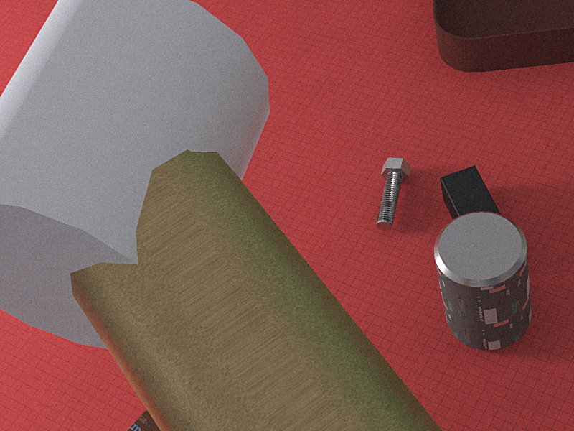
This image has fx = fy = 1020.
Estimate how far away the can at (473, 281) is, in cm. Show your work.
Actual size ≈ 7.1 cm
Edge pixels: (440, 284), (528, 277)
Size in pixels = sqrt((528 - 440)^2 + (284 - 277)^2) = 88 px
Depth = focal length * actual size / size in pixels = 1020 * 7.1 / 88 = 82.3 cm
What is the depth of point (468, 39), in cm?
104.2
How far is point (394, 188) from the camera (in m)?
0.988
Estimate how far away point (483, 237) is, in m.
0.820
